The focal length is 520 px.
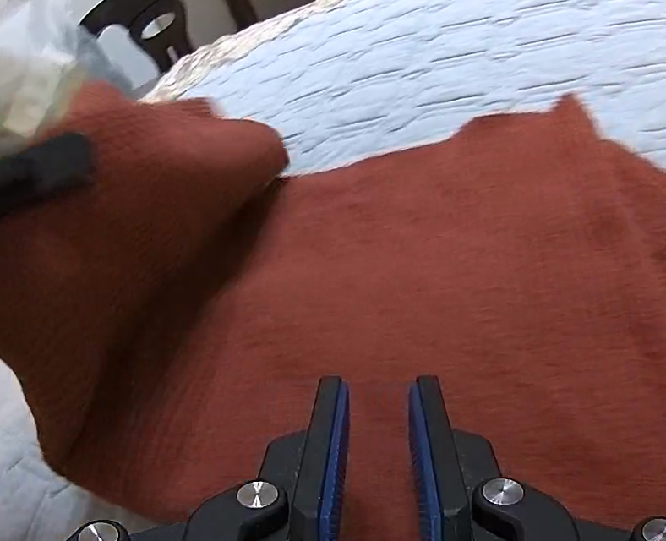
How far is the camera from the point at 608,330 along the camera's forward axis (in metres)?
0.123

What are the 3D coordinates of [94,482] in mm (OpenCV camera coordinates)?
(-95, 83, 178)

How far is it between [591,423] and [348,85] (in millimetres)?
306

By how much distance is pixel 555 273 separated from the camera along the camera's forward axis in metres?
0.146

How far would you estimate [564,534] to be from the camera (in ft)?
0.210

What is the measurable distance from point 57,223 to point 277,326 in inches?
3.43

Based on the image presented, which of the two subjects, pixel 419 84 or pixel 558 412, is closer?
pixel 558 412

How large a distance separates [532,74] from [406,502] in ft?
0.785

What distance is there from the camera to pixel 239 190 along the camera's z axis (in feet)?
0.774

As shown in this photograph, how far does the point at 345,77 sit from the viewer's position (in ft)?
1.215

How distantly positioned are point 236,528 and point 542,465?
3.01 inches

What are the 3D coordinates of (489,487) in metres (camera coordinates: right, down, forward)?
(0.025, 0.035, 0.076)

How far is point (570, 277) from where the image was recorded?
142 mm

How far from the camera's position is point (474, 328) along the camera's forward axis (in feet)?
0.492

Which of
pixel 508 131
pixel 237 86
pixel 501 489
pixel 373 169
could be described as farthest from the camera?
pixel 237 86

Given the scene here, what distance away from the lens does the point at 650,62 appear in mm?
223

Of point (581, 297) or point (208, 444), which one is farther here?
point (208, 444)
